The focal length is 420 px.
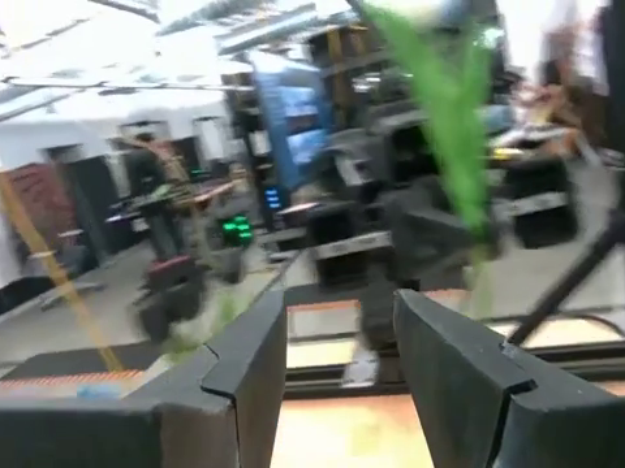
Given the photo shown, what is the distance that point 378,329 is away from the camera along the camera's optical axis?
2.110ft

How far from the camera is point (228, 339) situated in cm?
7.5

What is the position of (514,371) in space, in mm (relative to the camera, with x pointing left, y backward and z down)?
(-31, -63, 21)

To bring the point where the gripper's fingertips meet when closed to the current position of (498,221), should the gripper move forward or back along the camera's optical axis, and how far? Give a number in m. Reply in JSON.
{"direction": "forward", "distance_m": 0.184}

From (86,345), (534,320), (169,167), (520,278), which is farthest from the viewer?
(169,167)

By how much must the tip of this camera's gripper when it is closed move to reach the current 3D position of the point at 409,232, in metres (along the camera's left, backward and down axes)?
(-0.055, -0.172, -0.021)

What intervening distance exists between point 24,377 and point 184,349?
3747 mm

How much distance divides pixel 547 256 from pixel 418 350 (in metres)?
3.702

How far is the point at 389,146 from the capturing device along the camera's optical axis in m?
0.314

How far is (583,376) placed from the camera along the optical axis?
63.6 cm

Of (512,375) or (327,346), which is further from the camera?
(327,346)

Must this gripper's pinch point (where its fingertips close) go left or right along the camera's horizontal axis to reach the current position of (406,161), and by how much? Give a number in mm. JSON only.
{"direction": "right", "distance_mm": 61}

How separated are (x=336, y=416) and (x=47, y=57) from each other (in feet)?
18.176

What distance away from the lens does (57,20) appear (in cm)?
458.8

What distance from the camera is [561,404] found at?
0.052 m

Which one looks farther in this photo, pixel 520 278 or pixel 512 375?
pixel 520 278

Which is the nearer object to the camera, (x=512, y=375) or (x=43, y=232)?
(x=512, y=375)

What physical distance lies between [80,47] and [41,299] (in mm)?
3080

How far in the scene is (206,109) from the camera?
5534mm

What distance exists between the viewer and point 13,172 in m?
5.037

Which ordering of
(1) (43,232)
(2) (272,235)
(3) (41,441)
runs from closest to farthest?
(3) (41,441)
(2) (272,235)
(1) (43,232)

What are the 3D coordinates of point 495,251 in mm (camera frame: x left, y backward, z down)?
(-126, -290, 12)

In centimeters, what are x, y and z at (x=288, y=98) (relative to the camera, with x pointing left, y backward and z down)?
(7.9, -138.9, -44.7)

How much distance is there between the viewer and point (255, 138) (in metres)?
1.335

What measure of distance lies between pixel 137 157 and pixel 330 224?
4345 mm

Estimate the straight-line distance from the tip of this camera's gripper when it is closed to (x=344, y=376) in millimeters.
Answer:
700

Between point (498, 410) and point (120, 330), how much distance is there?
164.91 inches
